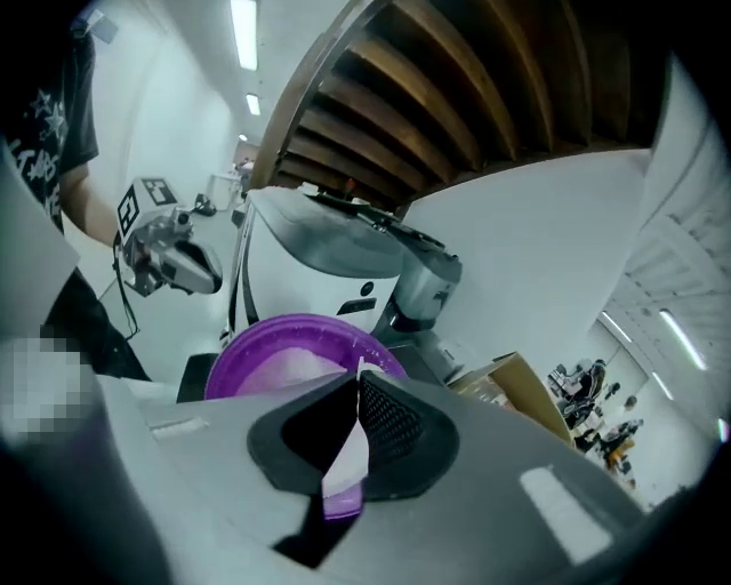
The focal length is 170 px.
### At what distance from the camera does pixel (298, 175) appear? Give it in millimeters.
1289

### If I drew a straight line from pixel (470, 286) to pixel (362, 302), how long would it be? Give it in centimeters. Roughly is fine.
99

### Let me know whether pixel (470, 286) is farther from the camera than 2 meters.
no

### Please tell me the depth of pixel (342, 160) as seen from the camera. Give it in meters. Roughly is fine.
1.21

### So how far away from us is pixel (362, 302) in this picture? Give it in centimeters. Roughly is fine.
53

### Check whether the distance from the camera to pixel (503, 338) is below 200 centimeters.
yes

